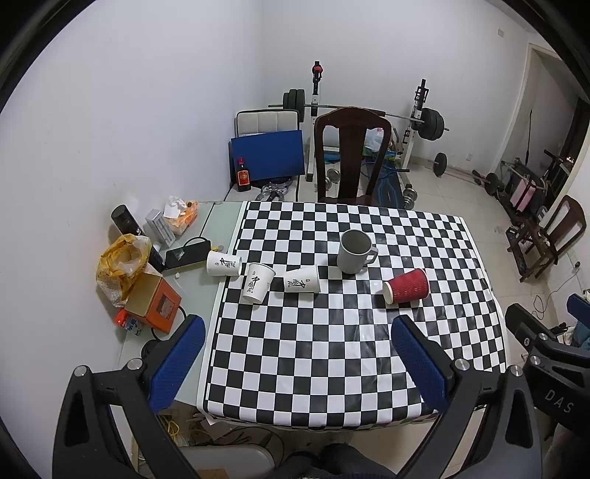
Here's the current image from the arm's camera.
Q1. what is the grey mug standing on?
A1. it's on a table covered with a black and white checkered cloth.

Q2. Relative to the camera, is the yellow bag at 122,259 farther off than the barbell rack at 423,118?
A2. no

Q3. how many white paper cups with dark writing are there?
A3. there are three of them.

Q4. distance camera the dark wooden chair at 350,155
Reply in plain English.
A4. The dark wooden chair at 350,155 has a depth from the camera of 108.0 centimeters.

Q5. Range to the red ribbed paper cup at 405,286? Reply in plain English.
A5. In this image, the depth of the red ribbed paper cup at 405,286 is roughly 50.3 centimeters.

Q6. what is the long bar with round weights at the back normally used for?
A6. it's used for lifting weights to build strength.

